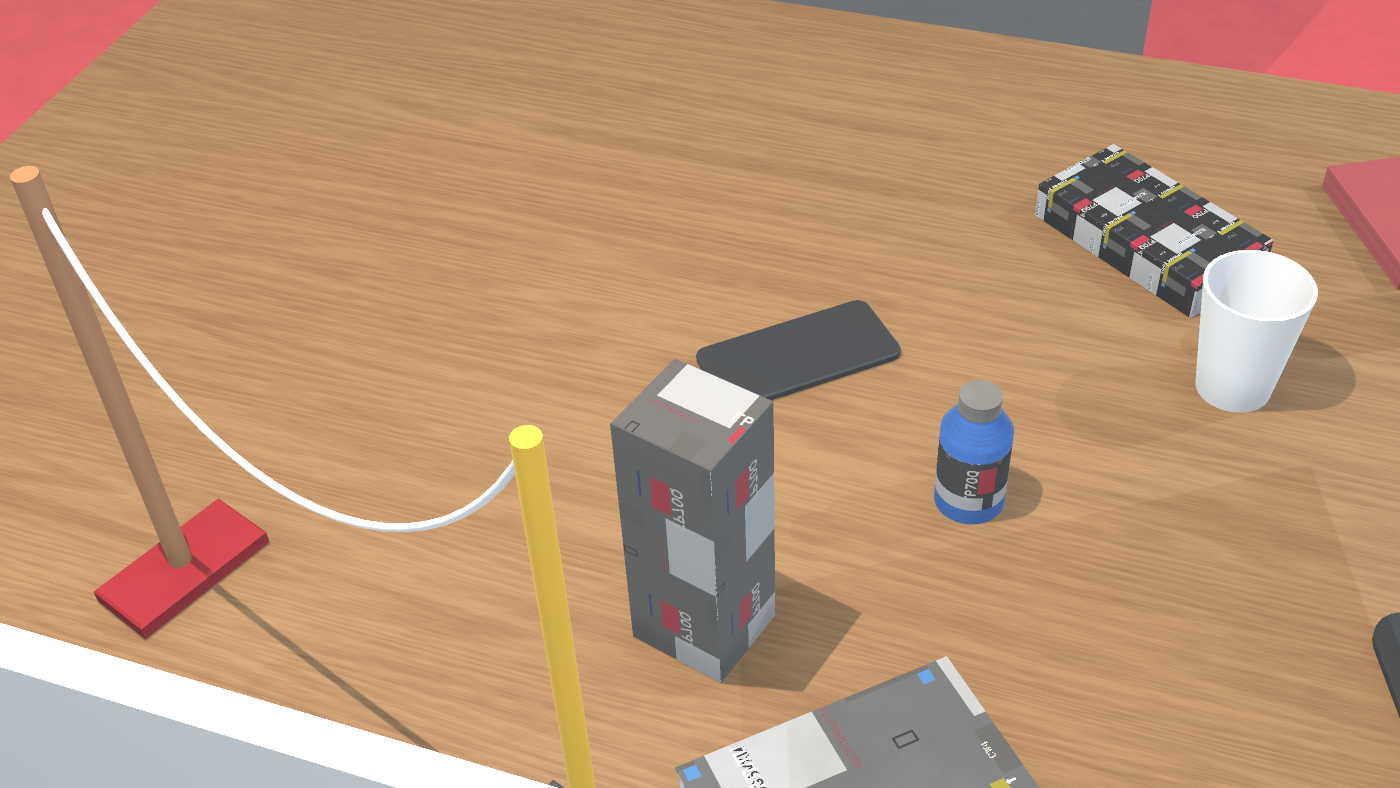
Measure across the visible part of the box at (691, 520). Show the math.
Real size ≈ 9.9 cm
Edge pixels: (621, 521), (774, 520)
Apparent size = √((774 − 621)² + (521 − 520)²) = 153 px
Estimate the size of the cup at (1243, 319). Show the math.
Real size ≈ 12.2 cm
Edge pixels: (1205, 400), (1275, 254)
Apparent size = √((1275 − 1205)² + (400 − 254)²) = 162 px
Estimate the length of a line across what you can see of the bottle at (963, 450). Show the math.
Real size ≈ 5.0 cm
Edge pixels: (938, 448), (1010, 456)
Apparent size = √((1010 − 938)² + (456 − 448)²) = 72 px
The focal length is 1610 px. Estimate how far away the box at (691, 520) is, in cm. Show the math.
Distance = focal length × real size ÷ apparent size = 1610 × 9.9 ÷ 153 = 104.2 cm
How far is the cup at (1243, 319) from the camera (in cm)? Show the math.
Distance = focal length × real size ÷ apparent size = 1610 × 12.2 ÷ 162 = 121.2 cm
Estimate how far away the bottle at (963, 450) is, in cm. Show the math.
Distance = focal length × real size ÷ apparent size = 1610 × 5.0 ÷ 72 = 111.8 cm
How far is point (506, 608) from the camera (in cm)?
113.6
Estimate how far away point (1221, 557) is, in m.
1.15
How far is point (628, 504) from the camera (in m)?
1.01
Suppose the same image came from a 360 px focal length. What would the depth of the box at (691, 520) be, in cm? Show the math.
Distance = focal length × real size ÷ apparent size = 360 × 9.9 ÷ 153 = 23.3 cm
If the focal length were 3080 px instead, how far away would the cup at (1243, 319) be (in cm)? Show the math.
Distance = focal length × real size ÷ apparent size = 3080 × 12.2 ÷ 162 = 232.0 cm
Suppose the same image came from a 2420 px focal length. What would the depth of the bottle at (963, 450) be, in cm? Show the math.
Distance = focal length × real size ÷ apparent size = 2420 × 5.0 ÷ 72 = 168.1 cm
